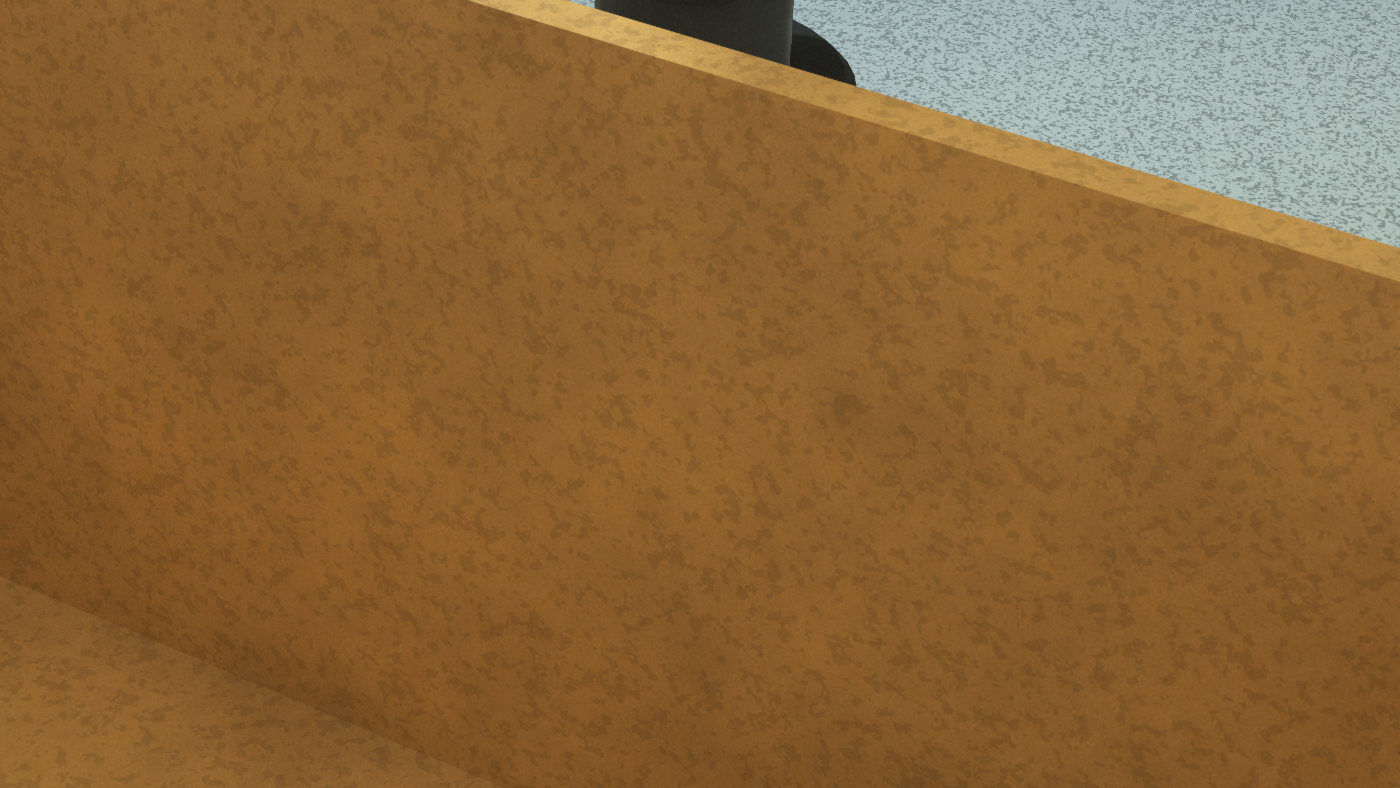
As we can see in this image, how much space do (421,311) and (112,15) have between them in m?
0.097

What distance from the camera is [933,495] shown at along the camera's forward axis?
0.610m

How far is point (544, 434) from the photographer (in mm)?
658

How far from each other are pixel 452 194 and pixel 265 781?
175 mm

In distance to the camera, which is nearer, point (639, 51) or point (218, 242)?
point (639, 51)

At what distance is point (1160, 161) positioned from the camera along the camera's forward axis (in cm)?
100.4

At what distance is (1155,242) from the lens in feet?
1.812

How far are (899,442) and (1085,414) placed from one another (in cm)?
4.5

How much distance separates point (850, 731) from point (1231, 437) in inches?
5.24

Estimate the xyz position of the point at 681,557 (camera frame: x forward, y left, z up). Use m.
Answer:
(0.656, 0.004, -0.037)

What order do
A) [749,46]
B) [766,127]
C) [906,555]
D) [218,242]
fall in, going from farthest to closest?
1. [749,46]
2. [218,242]
3. [906,555]
4. [766,127]

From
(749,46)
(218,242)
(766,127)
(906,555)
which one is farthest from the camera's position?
(749,46)

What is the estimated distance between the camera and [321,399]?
0.689 m

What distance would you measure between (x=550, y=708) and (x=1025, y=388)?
174 millimetres

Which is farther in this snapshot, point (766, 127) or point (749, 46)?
point (749, 46)

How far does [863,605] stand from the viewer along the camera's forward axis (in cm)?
63.6

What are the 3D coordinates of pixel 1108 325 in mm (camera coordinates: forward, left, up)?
(567, -80, 13)

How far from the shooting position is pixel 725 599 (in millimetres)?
656

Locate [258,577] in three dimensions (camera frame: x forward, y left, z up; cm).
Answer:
(73.3, 11.2, -4.6)

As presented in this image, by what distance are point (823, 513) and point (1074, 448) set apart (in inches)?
2.61

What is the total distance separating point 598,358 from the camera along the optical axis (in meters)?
0.638

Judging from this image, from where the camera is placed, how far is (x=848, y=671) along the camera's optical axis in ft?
2.126
